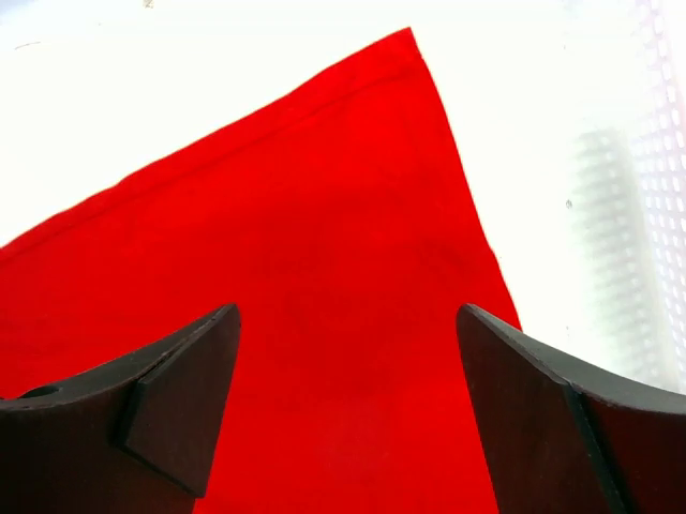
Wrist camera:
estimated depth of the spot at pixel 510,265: 11 inches
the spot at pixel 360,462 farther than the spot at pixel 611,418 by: 9 inches
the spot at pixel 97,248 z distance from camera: 11 inches
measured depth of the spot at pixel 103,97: 11 inches
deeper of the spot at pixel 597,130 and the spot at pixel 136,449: The spot at pixel 597,130
